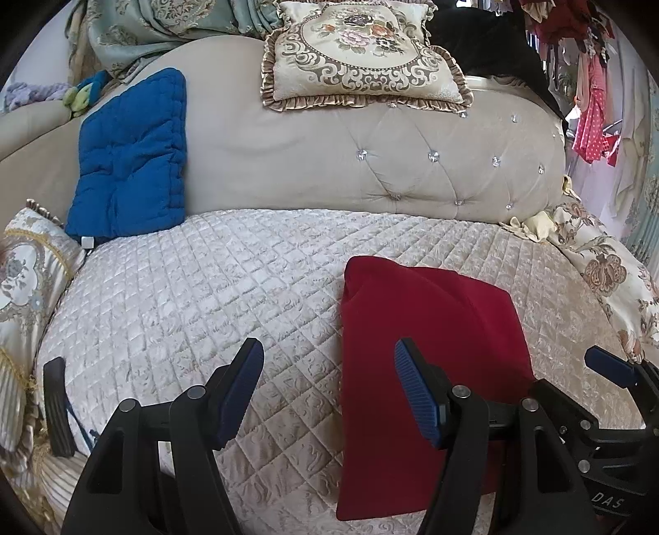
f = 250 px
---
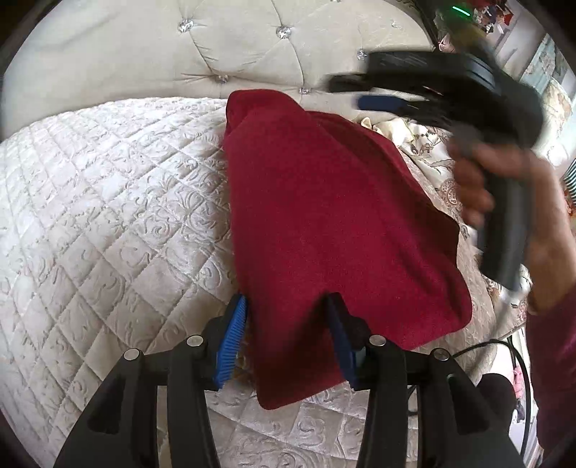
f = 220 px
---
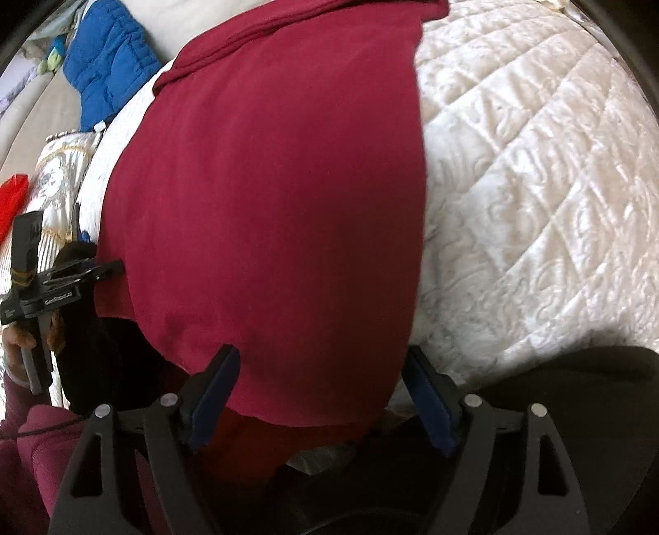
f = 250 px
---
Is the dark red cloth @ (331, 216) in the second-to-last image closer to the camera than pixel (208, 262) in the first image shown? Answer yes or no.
yes
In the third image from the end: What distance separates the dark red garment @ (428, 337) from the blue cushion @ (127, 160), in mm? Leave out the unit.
741
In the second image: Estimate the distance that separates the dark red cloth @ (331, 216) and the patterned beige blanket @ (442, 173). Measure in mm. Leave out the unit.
500
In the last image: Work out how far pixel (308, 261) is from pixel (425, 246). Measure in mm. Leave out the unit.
49
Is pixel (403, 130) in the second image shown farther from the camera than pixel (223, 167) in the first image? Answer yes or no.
no
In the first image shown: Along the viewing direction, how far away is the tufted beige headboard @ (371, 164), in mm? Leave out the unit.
501
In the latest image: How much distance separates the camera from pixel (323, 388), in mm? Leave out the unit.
113
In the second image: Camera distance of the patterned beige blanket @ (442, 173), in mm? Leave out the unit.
444
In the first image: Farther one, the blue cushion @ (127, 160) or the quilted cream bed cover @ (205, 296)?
blue cushion
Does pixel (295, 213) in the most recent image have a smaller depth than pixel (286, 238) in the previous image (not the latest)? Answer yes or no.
yes
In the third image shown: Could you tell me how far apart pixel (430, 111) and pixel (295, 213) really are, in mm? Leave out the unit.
81
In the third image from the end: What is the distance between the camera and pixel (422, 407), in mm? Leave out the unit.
76
